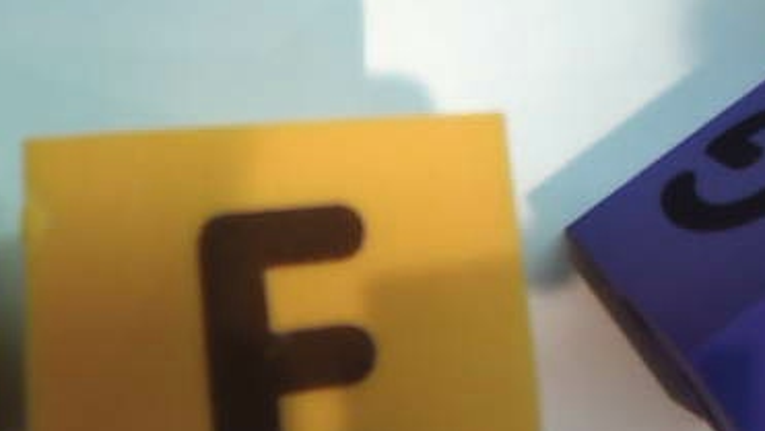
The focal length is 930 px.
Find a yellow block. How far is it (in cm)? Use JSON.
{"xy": [283, 390], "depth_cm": 9.0}
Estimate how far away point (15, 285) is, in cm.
15.8
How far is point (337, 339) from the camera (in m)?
0.092
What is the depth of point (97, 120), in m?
0.154
